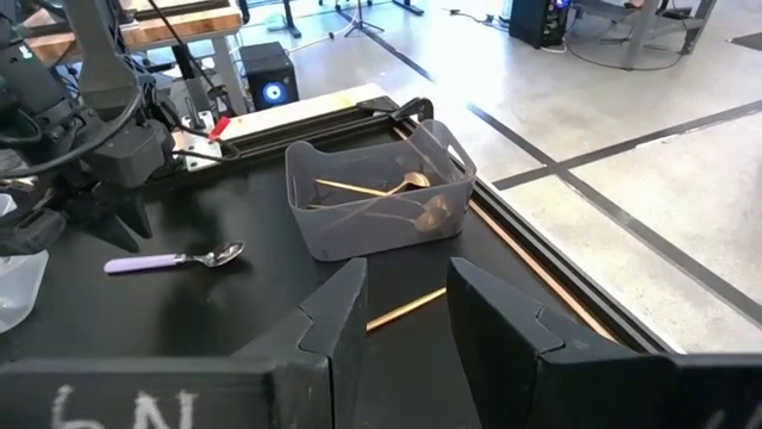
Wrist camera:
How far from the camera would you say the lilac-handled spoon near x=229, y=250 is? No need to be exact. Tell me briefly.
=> I'd say 0.43 m.
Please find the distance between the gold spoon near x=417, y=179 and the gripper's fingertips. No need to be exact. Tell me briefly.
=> The gold spoon near x=417, y=179 is 0.40 m away.
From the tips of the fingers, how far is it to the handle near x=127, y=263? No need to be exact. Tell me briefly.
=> Something like 0.44 m.
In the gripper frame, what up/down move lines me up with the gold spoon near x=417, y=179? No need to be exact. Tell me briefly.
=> Shift 0.08 m down.
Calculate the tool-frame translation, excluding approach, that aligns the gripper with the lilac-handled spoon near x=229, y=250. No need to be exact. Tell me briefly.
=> Go 0.18 m left and 0.14 m down.
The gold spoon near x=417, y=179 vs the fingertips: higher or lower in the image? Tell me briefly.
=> The gold spoon near x=417, y=179 is higher in the image.
